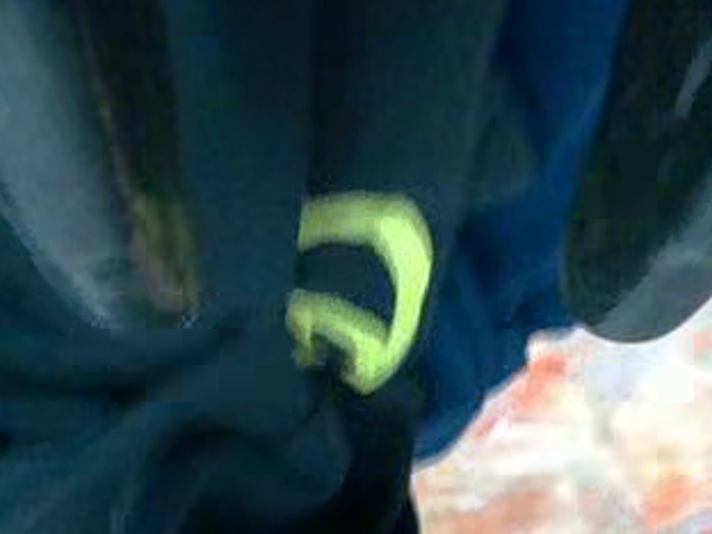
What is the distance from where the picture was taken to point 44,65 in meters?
0.062

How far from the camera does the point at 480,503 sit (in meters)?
0.430

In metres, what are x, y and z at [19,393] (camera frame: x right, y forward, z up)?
(-0.062, 0.167, -0.024)

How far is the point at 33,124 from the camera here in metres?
0.065

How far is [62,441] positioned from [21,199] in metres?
0.107

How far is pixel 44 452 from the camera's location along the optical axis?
16.8 centimetres

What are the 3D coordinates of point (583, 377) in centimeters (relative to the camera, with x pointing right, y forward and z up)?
(8.4, 33.3, -4.1)

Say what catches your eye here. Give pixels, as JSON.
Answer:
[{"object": "yellow-green logo", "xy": [359, 288]}]

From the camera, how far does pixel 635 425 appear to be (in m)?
0.372

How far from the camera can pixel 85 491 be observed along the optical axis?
0.170 metres

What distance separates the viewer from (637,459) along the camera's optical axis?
0.404 meters

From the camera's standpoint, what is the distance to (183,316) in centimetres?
9.7

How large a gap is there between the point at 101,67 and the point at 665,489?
1.406 ft
